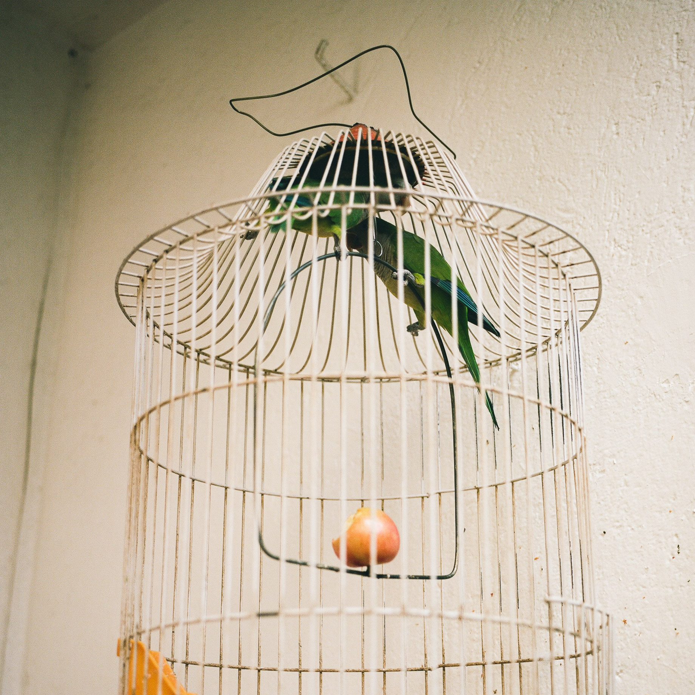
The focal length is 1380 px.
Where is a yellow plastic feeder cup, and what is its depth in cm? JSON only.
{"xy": [149, 684], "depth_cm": 111.7}
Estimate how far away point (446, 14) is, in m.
1.561
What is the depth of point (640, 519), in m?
1.275
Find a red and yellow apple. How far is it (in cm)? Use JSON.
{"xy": [363, 538], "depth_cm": 116.0}
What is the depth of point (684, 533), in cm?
124.4
